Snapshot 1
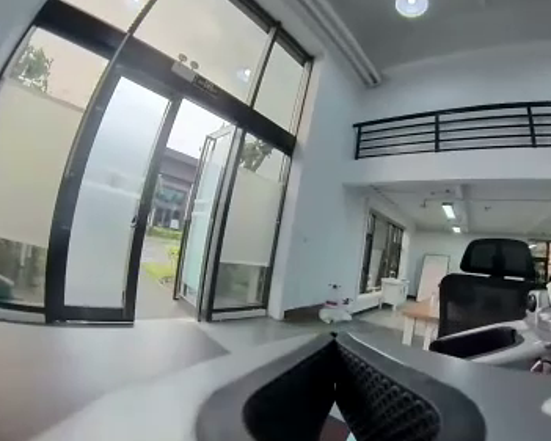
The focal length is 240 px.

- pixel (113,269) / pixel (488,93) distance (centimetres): 535
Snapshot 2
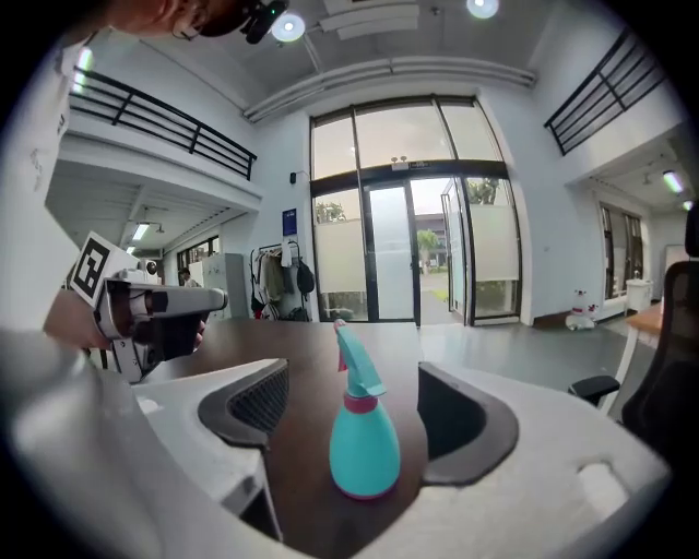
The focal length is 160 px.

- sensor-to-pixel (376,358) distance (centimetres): 45
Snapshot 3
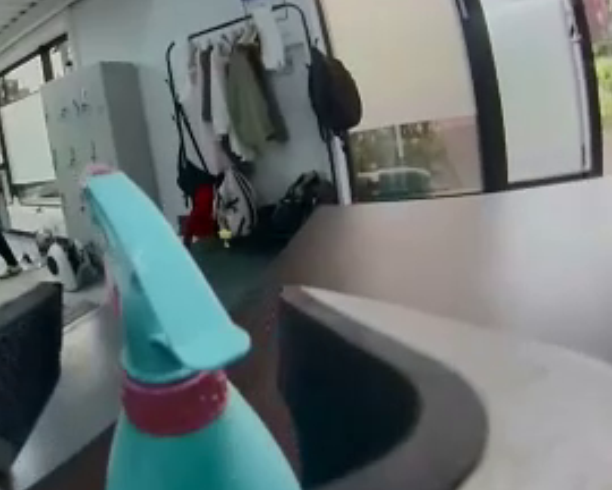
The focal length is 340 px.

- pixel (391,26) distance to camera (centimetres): 203
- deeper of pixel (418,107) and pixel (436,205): pixel (418,107)
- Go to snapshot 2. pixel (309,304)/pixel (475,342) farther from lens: pixel (309,304)
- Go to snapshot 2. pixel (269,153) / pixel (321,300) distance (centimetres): 308
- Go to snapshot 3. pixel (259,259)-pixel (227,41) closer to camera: pixel (227,41)
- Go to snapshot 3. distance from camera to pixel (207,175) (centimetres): 224
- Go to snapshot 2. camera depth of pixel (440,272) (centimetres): 267
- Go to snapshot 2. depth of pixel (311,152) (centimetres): 262
